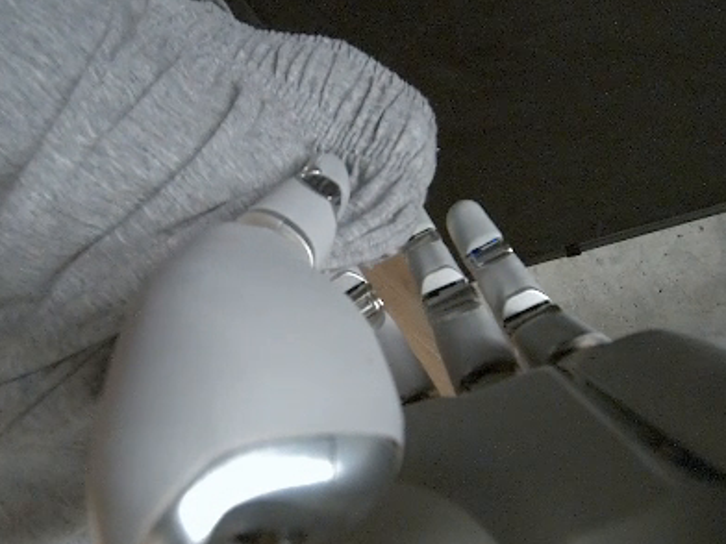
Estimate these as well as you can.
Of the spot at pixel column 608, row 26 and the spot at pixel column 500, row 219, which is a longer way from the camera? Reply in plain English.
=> I'd go with the spot at pixel column 500, row 219.
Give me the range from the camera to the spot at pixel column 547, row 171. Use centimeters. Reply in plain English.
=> That's 70.1 cm.
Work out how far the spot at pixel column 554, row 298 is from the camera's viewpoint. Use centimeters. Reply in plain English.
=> Looks like 104.4 cm.
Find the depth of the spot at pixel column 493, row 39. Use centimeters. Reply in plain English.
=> Around 49.9 cm.
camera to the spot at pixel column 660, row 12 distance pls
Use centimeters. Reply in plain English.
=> Roughly 49.8 cm from the viewpoint.
